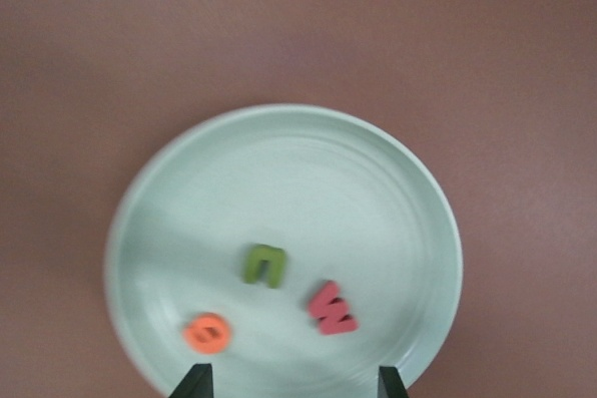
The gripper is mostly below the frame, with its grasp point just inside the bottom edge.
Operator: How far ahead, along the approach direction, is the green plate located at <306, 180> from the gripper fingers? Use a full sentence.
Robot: Along the tool axis, the green plate located at <306, 180> sits beyond the tool tip by 7.2cm.
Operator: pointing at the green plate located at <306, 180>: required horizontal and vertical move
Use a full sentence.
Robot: The alignment correction needed for the green plate located at <306, 180> in the gripper's frame is 0.2cm to the right and 8.7cm up.
